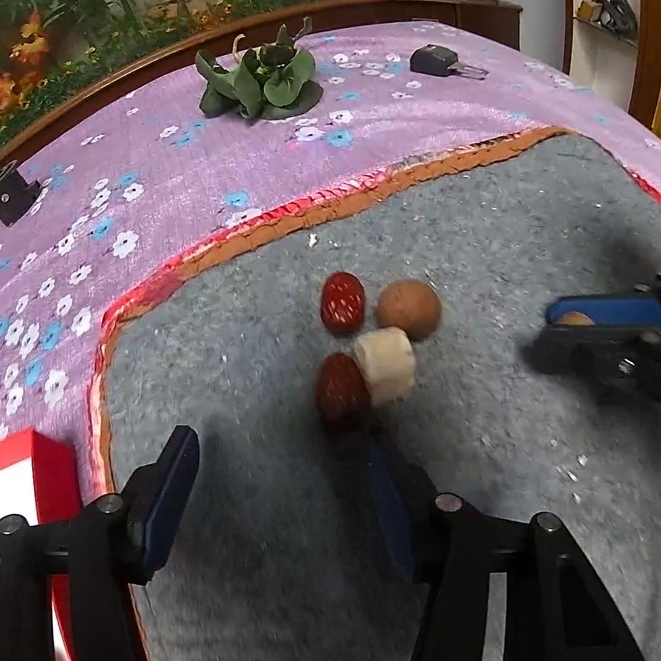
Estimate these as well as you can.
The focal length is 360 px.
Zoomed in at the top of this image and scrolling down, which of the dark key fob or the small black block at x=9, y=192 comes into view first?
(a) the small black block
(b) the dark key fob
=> b
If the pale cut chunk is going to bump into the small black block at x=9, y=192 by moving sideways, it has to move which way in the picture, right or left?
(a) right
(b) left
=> b
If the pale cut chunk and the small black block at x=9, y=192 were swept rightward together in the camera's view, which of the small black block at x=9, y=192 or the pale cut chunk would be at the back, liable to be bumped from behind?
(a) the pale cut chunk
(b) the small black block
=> b
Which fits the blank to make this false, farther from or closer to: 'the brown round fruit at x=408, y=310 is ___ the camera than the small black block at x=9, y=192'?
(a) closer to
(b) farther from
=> b
